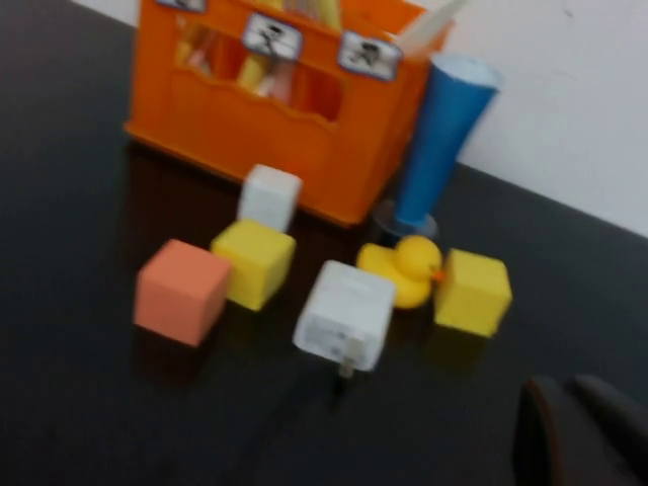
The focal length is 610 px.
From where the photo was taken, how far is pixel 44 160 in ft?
1.434

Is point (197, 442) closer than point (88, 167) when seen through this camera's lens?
Yes

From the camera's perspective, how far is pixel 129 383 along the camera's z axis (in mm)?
304

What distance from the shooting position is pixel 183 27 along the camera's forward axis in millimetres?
429

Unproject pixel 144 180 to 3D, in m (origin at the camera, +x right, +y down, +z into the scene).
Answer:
(-0.130, -0.055, 0.450)

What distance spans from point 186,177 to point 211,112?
5.3 cm

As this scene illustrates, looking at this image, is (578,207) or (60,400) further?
(578,207)

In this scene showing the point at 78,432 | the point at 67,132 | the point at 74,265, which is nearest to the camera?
the point at 78,432

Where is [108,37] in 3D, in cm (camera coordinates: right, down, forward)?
(-21.8, -22.4, 63.5)

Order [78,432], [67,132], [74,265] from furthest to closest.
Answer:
[67,132] > [74,265] > [78,432]

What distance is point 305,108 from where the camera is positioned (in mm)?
430

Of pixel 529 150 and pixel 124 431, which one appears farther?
pixel 529 150

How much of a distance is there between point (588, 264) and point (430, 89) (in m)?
0.214

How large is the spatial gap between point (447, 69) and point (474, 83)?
0.85 inches

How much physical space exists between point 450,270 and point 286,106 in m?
0.159

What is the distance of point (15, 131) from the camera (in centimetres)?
45.8

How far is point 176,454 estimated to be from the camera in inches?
11.03

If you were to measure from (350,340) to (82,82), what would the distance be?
14.44 inches

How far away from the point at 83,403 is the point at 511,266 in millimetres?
327

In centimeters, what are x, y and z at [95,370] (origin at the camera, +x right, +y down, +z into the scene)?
(-11.2, 5.6, 30.6)

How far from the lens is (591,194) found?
587mm

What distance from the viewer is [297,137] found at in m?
0.437

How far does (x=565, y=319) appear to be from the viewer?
0.439 meters
